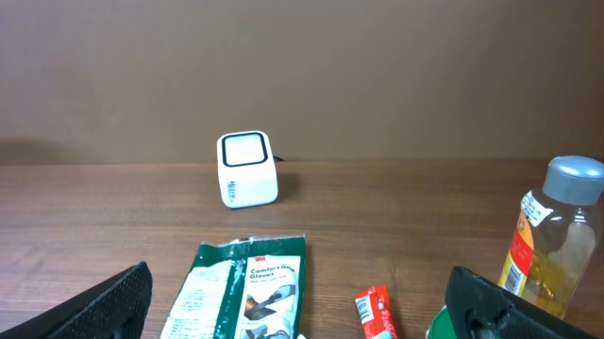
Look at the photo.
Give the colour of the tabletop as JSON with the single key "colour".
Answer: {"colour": "brown"}
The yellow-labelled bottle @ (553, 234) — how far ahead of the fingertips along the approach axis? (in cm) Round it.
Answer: 11 cm
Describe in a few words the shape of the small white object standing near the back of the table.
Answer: Boxy with rounded corners
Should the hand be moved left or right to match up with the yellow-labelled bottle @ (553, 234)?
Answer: right
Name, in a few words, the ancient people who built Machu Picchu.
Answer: The Inca
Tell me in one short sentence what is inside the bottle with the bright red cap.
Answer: The bottle's cap is grey, not red, and it holds a yellowish-orange liquid.
